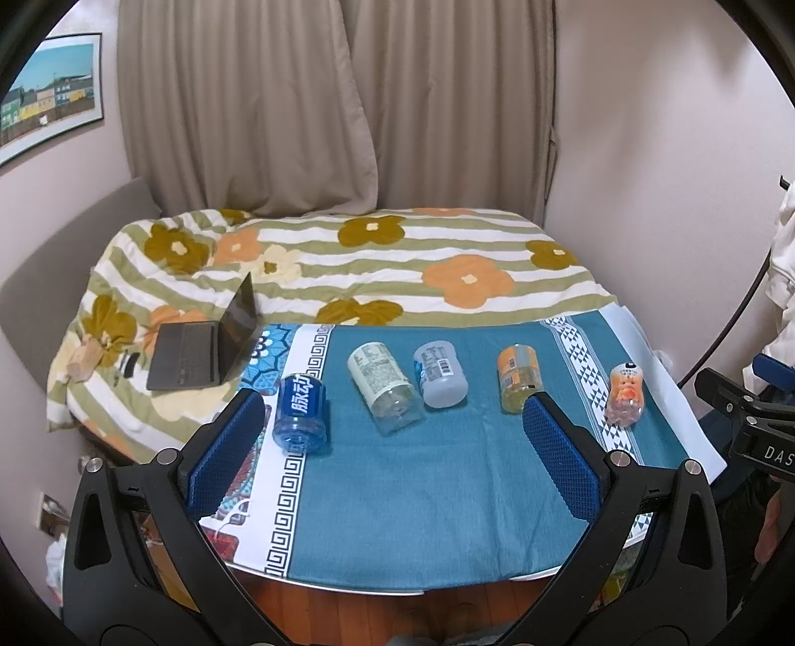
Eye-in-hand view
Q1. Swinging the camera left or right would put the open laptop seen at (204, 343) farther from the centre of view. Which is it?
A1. right

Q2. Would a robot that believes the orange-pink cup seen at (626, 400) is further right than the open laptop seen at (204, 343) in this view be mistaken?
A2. no

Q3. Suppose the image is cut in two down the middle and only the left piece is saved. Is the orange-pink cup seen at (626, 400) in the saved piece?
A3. no

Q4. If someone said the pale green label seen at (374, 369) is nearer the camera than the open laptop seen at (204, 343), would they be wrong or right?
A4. right

